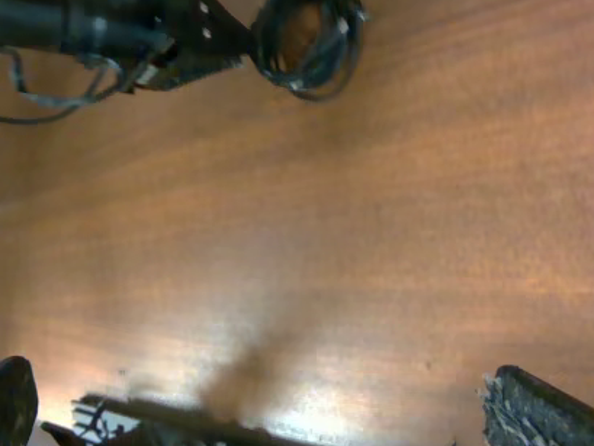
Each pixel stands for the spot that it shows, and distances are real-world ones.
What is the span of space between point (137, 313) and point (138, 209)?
0.13 meters

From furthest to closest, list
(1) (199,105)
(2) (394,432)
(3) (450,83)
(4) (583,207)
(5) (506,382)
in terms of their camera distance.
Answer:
1. (1) (199,105)
2. (2) (394,432)
3. (3) (450,83)
4. (4) (583,207)
5. (5) (506,382)

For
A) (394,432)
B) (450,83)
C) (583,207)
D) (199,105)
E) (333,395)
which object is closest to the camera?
(583,207)

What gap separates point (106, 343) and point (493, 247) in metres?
0.52

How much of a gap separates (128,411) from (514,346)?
1.604ft

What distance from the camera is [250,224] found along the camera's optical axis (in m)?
0.47

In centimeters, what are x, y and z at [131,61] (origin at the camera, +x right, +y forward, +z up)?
(-11.7, 32.2, 11.4)

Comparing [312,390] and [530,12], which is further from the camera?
[312,390]

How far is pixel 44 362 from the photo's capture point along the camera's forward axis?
753 mm

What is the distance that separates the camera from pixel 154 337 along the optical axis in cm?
56.8

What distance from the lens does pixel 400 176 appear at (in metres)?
0.37

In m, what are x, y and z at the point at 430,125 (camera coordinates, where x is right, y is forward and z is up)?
(0.098, 0.354, 0.072)

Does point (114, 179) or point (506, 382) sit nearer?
point (506, 382)

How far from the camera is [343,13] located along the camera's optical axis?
0.38m

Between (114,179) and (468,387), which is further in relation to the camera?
(114,179)

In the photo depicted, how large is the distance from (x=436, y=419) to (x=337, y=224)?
0.17 meters

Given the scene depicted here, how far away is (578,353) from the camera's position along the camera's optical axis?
30.4 centimetres

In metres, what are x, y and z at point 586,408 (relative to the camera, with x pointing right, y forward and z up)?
(0.045, 0.076, -0.029)

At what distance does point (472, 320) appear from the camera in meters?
0.34

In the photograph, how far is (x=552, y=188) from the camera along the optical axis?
309mm

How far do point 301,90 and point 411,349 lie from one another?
9.33 inches

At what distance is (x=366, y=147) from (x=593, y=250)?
171mm

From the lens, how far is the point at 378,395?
389mm
